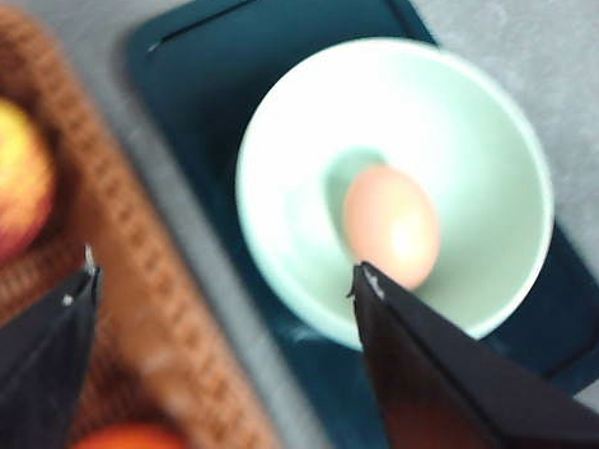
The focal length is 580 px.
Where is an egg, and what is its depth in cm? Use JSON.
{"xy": [389, 214], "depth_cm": 29.1}
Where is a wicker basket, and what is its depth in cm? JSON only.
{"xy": [163, 365], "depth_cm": 23.4}
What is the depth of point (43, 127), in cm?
24.7
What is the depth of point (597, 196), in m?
0.327
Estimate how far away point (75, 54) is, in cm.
31.7
